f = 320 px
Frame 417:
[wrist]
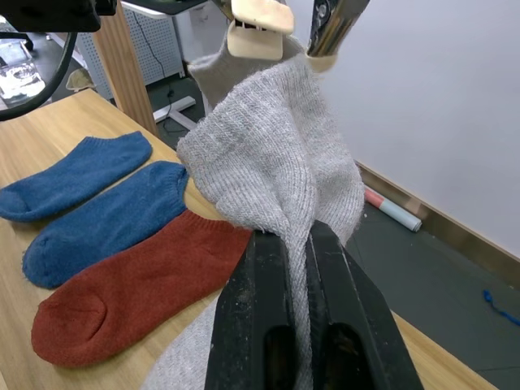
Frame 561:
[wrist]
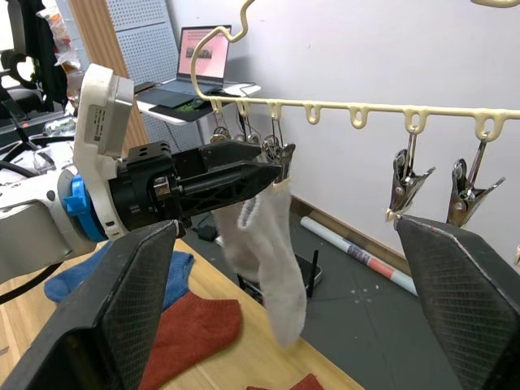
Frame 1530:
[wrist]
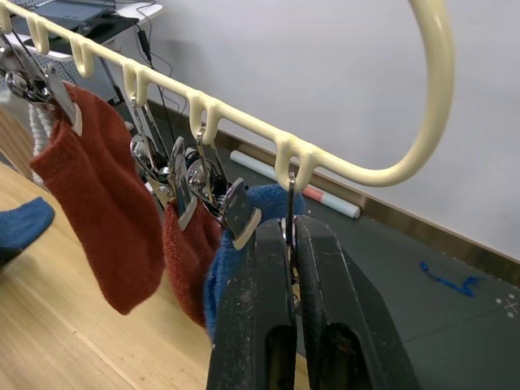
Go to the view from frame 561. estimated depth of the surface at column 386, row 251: 122.9 centimeters
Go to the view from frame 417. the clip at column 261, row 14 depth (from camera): 11.1 centimeters
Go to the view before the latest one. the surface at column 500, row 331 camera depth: 6.0 centimeters
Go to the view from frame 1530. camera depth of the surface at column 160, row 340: 32.2 centimeters
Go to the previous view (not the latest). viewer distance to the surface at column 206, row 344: 37.1 centimeters
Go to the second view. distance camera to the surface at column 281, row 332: 34.7 centimeters
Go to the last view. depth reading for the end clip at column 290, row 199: 9.6 centimeters
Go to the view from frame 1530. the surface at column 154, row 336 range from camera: 32.4 centimeters
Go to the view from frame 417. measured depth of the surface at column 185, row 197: 37.3 centimeters
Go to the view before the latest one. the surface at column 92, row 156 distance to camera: 18.1 centimeters
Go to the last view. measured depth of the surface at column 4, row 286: 36.0 centimeters
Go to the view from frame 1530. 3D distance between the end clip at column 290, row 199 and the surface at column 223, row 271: 6.2 centimeters
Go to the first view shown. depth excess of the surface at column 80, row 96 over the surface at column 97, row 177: 15.3 centimeters
